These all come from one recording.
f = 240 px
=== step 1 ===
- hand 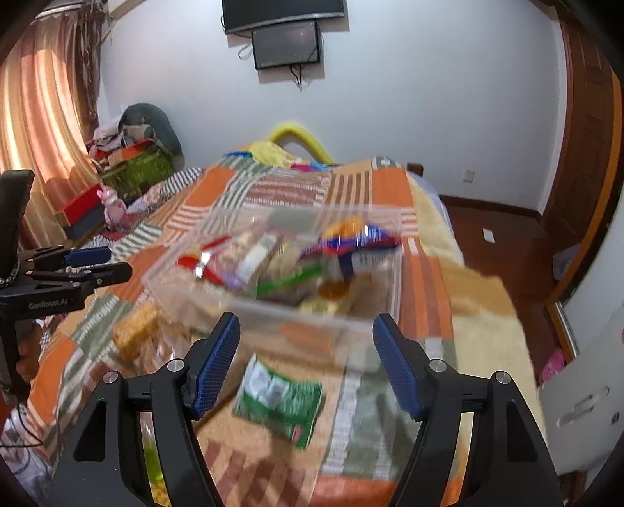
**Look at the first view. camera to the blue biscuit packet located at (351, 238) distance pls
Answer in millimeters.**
186 millimetres

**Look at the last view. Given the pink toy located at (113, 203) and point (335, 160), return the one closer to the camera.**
the pink toy located at (113, 203)

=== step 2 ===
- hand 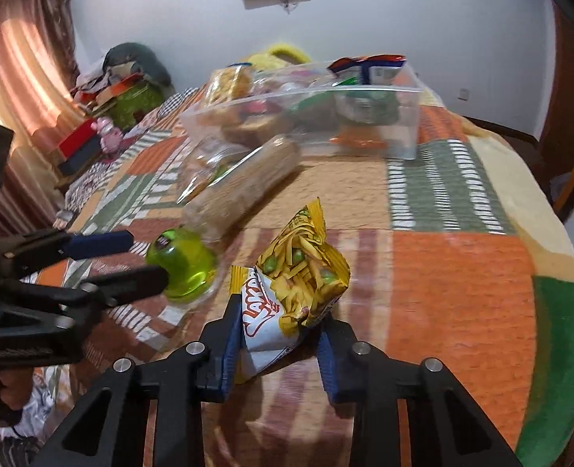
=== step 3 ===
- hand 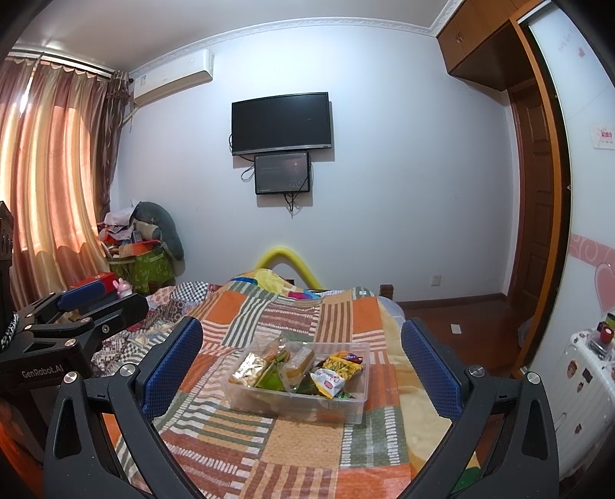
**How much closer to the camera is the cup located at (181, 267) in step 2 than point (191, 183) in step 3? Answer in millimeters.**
1585 millimetres

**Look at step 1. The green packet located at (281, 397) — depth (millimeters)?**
153 millimetres

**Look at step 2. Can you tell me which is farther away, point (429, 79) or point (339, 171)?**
point (429, 79)

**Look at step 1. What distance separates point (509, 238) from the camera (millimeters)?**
1194 millimetres

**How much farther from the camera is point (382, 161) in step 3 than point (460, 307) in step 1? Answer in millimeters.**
1340 millimetres

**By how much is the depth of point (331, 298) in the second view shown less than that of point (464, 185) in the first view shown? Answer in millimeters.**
1332 millimetres

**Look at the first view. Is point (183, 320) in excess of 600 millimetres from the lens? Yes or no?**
no

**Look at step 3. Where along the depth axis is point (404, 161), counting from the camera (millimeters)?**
1524 millimetres

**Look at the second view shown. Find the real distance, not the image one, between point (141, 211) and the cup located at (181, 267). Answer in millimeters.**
164 millimetres

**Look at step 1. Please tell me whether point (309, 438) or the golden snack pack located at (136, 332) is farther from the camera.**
the golden snack pack located at (136, 332)

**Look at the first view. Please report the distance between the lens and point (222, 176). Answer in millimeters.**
704 millimetres

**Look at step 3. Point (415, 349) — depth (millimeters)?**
100 millimetres

